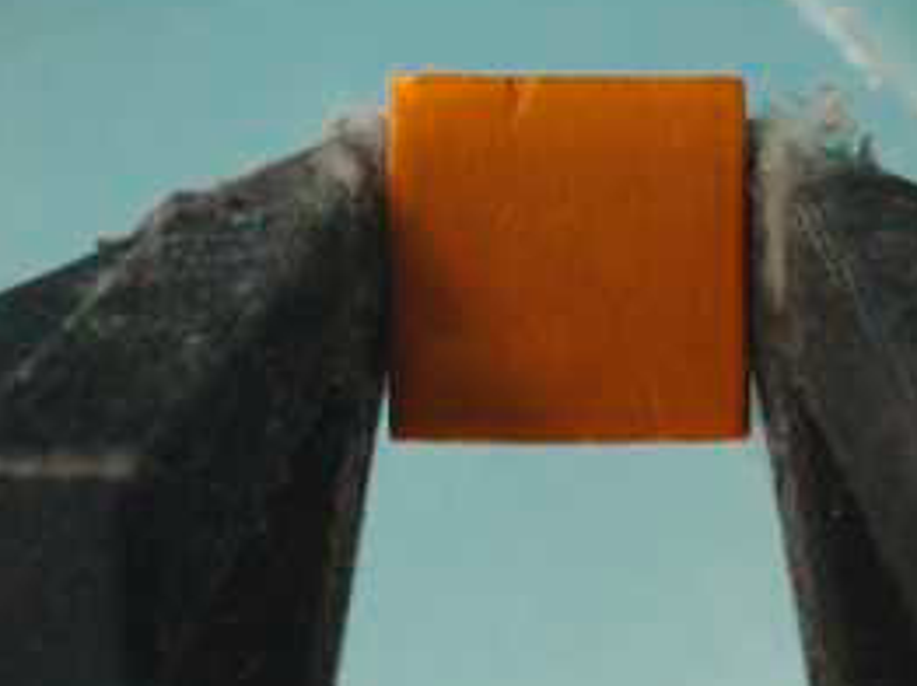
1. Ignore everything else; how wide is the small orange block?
It's about 2.2 cm across.
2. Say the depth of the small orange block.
It's 14.0 cm away.
